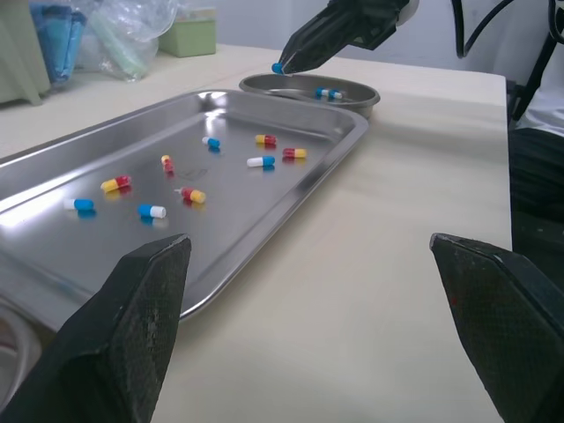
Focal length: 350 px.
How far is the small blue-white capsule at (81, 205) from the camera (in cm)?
23.3
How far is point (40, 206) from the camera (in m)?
0.238
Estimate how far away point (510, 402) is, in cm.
6.9
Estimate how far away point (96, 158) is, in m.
0.296
